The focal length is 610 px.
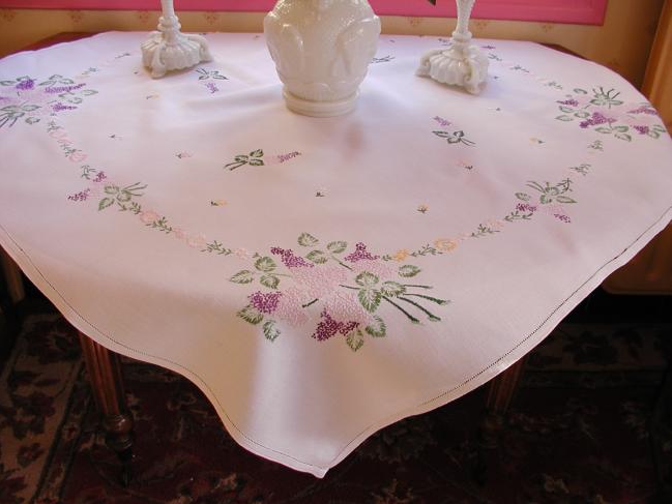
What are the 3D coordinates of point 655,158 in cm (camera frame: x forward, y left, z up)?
(106, -55, 16)

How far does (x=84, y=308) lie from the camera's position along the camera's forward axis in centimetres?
76

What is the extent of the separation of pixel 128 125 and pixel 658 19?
153cm

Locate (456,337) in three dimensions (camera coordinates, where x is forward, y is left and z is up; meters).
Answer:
(0.72, -0.14, -0.10)

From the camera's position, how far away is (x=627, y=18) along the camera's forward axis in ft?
5.80

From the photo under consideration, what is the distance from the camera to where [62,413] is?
158 cm

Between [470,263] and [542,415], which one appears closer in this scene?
[470,263]

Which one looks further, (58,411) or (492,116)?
(58,411)

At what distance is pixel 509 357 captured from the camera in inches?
28.6

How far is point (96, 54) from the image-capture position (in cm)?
148

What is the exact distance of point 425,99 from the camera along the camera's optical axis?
1.27m

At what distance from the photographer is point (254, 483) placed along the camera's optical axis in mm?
1410

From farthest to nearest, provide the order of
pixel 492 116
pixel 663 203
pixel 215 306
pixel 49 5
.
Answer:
pixel 49 5, pixel 492 116, pixel 663 203, pixel 215 306

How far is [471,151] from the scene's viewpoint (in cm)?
107

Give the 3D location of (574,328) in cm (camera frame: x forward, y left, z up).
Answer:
(195, -76, -24)

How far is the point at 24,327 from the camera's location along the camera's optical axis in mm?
1879

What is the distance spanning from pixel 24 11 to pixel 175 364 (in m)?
1.44

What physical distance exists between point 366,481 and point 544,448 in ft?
1.51

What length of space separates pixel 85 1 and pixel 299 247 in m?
1.30

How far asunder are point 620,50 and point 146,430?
170cm

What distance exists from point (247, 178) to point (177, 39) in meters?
0.58

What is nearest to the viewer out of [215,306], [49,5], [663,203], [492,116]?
[215,306]

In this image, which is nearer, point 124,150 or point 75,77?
point 124,150
